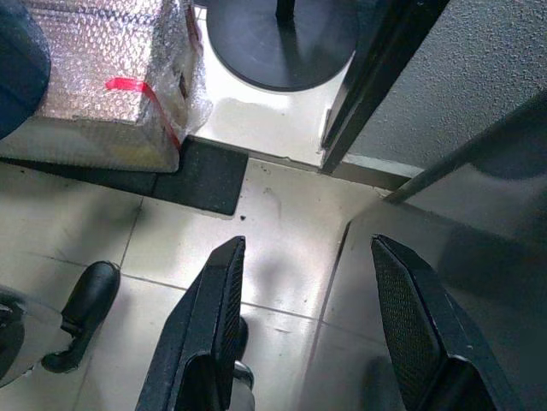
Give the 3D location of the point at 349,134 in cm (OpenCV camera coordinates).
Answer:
(11.6, -10.5, 55.0)

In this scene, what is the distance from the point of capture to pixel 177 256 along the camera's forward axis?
2.210 feet

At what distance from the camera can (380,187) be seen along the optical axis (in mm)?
690

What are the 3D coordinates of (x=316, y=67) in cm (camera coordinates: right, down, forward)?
(8.3, -27.5, 71.3)

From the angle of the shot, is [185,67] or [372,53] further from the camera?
[185,67]

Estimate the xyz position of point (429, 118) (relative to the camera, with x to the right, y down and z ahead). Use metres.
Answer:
(0.204, -0.108, 0.458)

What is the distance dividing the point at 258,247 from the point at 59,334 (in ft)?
1.186

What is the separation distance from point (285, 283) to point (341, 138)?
30.7 cm

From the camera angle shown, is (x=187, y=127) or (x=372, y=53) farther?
(x=187, y=127)

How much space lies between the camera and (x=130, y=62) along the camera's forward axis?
47.4 centimetres

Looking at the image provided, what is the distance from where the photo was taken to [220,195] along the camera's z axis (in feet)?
2.304

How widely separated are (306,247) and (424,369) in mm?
632

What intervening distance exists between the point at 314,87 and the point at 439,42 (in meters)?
0.389

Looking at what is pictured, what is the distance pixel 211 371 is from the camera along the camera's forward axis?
0.226 ft

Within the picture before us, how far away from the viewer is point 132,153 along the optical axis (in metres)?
0.568

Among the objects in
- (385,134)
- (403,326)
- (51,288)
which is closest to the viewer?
(403,326)

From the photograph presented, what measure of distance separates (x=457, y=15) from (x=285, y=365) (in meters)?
0.610

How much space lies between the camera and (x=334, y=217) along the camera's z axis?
2.370 ft

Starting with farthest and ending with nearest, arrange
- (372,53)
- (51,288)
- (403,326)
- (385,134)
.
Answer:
(51,288)
(385,134)
(372,53)
(403,326)

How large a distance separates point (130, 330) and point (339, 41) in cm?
71.6

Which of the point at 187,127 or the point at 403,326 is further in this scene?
the point at 187,127

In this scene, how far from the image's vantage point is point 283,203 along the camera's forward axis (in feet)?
2.325

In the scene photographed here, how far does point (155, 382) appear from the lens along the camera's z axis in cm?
6.2
